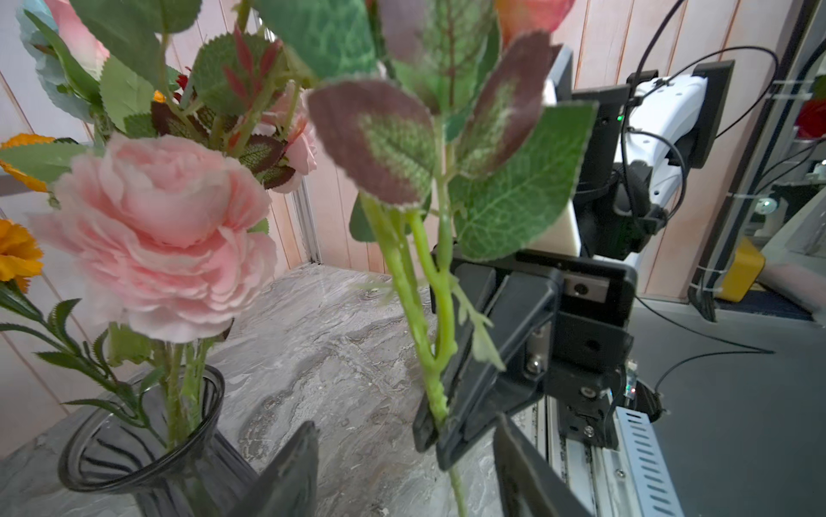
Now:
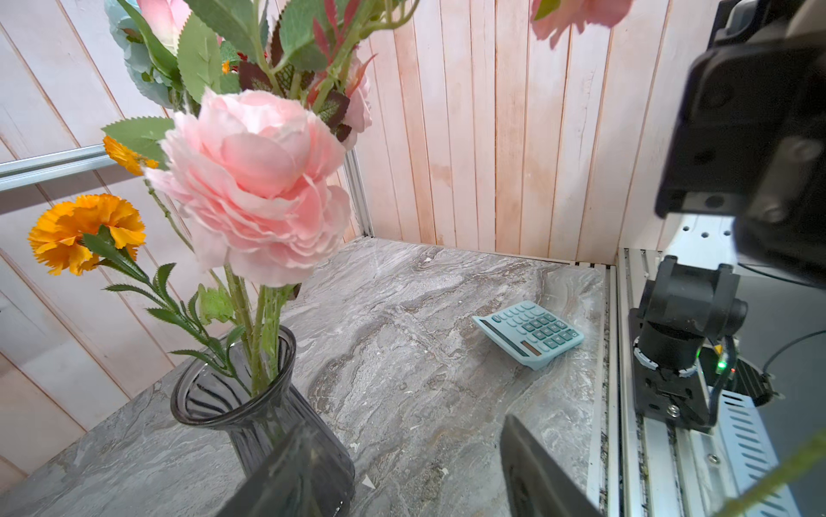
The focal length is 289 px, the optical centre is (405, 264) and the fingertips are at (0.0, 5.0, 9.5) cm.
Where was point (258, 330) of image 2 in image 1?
[178, 374]
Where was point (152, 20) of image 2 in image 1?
[72, 42]
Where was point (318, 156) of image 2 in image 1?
[239, 207]
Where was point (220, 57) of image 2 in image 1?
[151, 87]
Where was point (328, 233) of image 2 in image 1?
[246, 285]
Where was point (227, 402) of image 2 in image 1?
[136, 458]
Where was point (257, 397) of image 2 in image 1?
[173, 451]
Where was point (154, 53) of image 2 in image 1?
[71, 75]
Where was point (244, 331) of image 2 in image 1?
[162, 374]
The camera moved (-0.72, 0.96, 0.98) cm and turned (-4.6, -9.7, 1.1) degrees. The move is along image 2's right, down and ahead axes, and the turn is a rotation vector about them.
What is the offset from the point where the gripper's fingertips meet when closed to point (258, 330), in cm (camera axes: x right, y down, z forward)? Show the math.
Same point in image 1: (178, 374)
Lens distortion: small, but non-square pixels can throw off triangulation
Depth by eye ≈ 20.9 cm
Right of the camera ≈ -10.7 cm
Down from the camera ≈ 4.5 cm
Offset = (right, down, depth) - fingertips = (-10.7, 4.5, 20.9) - (0.0, 5.0, 9.5) = (-10.7, -0.5, 11.4) cm
Between the fingers? no
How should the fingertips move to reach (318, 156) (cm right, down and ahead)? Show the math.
Same point in image 1: (239, 207)
Lens distortion: small, but non-square pixels can throw off triangulation
Depth by eye ≈ 11.9 cm
Right of the camera ≈ -3.6 cm
Down from the camera ≈ -4.1 cm
Offset = (right, down, depth) - fingertips = (-3.6, -4.1, 11.9) - (0.0, 5.0, 9.5) = (-3.6, -9.1, 2.4) cm
Between the fingers? no
